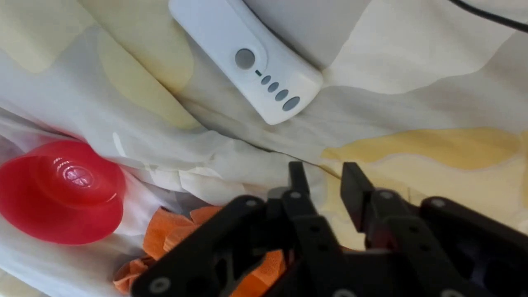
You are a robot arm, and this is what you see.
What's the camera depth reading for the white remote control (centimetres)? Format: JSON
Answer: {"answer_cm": 23.8}
